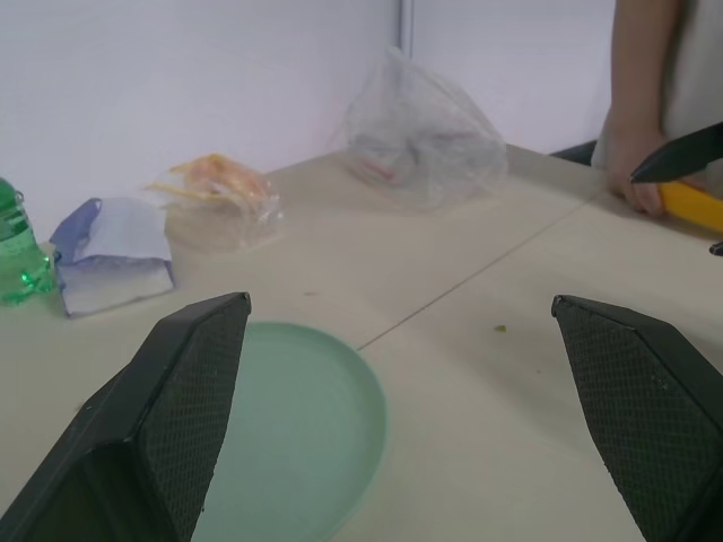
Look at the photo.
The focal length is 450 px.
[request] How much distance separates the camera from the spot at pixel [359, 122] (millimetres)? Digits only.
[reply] 622
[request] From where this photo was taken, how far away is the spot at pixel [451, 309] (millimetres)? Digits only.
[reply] 418
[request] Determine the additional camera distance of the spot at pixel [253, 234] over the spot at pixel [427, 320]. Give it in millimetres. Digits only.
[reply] 131
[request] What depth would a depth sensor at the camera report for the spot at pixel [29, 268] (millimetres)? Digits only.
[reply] 442
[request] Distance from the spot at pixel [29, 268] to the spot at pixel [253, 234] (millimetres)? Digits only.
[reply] 226
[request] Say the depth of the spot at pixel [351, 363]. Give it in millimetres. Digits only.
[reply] 352
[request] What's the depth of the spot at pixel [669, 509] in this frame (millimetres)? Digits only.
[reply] 65
